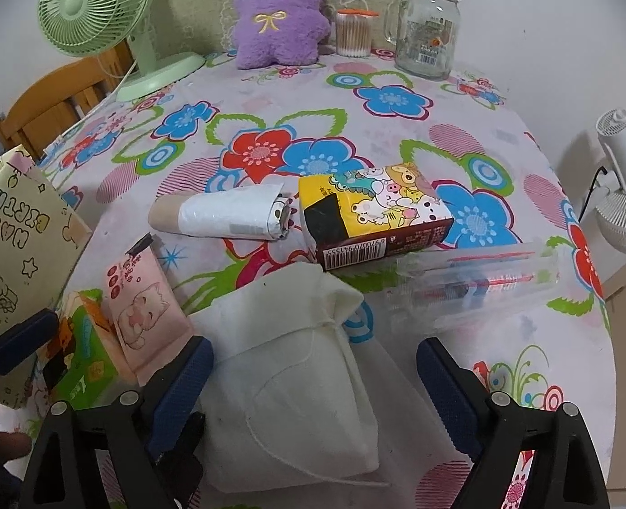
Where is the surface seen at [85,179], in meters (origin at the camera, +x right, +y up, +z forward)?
(-0.241, 0.082, 0.214)

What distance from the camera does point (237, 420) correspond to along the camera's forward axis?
89 millimetres

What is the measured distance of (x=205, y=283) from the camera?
142 mm

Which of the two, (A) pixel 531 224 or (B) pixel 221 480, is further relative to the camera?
(A) pixel 531 224

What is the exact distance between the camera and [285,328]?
0.10m

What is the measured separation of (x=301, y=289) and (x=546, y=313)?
0.15m

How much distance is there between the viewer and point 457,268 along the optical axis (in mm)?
112

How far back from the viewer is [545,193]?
0.17 m

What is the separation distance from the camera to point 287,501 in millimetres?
82

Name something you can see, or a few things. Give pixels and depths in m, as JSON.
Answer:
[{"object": "flowered tablecloth", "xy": [271, 105], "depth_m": 0.249}, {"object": "white drawstring pouch", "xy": [299, 389], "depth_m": 0.088}]

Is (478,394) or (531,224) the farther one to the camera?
(531,224)

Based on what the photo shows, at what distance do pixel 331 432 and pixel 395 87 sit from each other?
0.33 m

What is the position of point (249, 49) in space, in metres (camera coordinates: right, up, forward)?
(-0.087, 0.284, 0.299)

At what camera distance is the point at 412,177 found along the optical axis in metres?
0.14

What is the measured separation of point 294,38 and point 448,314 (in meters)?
0.37

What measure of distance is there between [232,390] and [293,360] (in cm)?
2.9

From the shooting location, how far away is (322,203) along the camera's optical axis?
136mm
